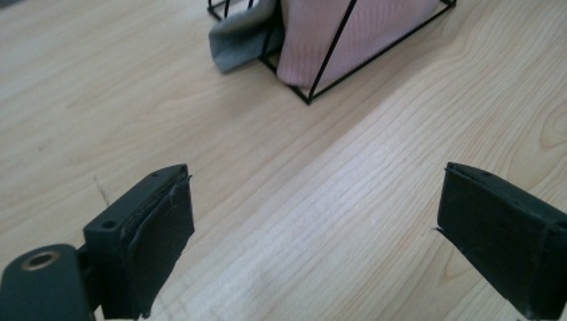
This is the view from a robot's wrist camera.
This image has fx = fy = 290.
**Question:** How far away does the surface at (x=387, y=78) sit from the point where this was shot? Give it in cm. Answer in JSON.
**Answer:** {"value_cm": 24.4}

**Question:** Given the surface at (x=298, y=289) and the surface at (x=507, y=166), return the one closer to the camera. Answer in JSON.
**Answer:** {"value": "surface at (x=298, y=289)"}

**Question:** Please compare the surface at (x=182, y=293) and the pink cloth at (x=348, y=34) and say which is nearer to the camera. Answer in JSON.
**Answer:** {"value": "surface at (x=182, y=293)"}

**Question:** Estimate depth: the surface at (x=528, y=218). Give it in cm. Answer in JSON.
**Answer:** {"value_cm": 6.3}

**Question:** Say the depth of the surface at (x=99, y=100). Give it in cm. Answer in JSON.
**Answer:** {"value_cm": 24.5}

